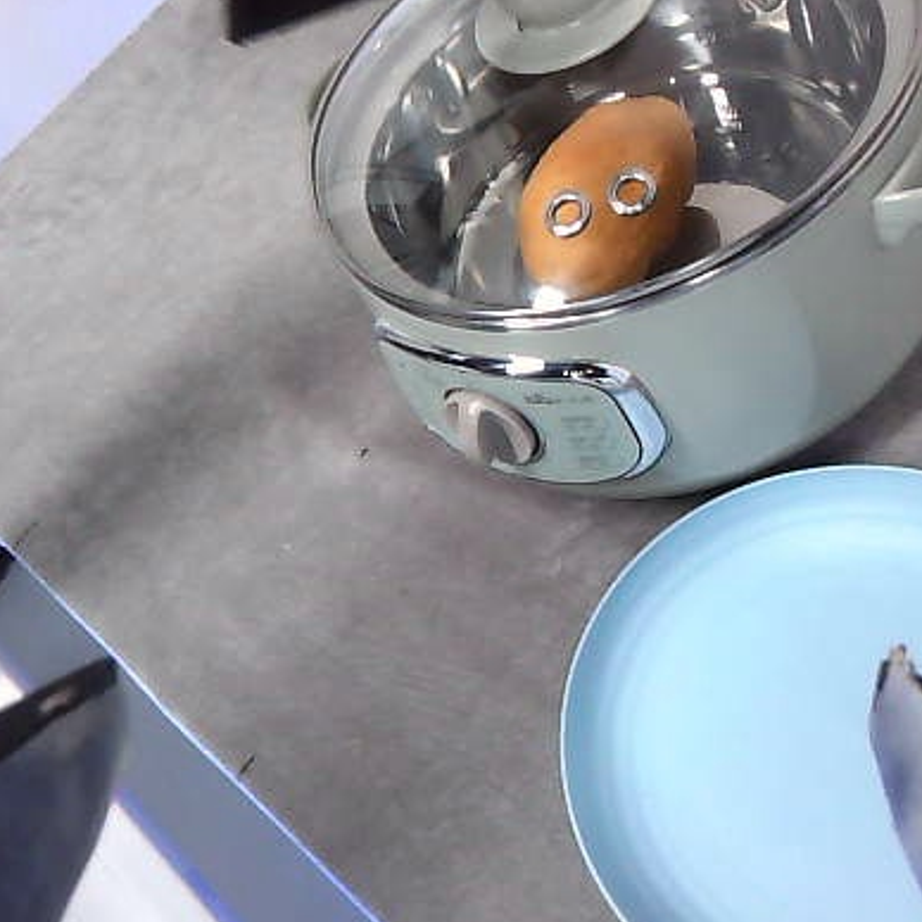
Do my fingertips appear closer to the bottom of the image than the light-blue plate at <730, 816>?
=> No.
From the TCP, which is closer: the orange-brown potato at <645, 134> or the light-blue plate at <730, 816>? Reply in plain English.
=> The light-blue plate is the closer one.
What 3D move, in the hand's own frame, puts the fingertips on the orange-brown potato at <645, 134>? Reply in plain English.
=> Shift 5.7 cm to the right, 4.7 cm up and 33.3 cm forward.
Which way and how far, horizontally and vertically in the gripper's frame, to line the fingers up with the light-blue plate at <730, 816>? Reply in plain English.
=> The alignment correction needed for the light-blue plate at <730, 816> in gripper coordinates is 8.1 cm to the right and 17.6 cm down.
